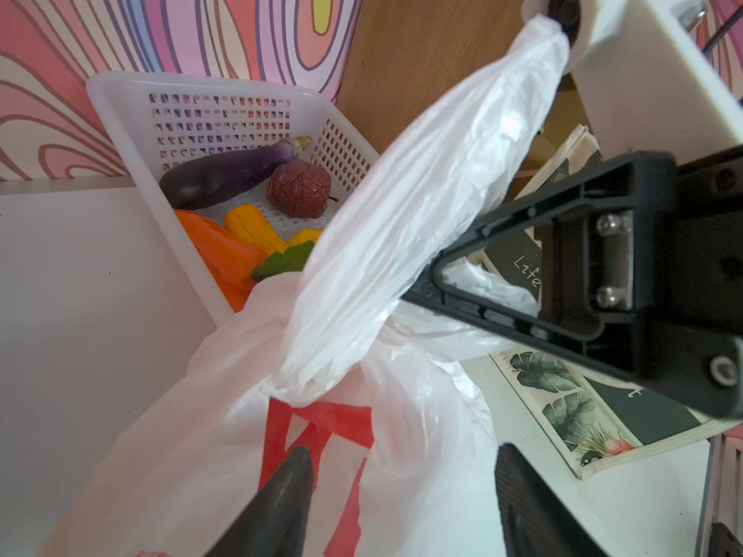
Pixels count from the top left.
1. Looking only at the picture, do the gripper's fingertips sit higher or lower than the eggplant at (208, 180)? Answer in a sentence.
In the picture, the gripper's fingertips appear lower than the eggplant at (208, 180).
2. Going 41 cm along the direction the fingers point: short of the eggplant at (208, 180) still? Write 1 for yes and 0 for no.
0
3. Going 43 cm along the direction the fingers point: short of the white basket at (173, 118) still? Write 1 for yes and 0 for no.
0
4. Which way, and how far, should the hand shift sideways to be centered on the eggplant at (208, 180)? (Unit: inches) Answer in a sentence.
For the fingers to line up with the eggplant at (208, 180), the hand should shift 8.5 in left.
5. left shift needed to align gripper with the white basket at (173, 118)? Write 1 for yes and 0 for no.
1
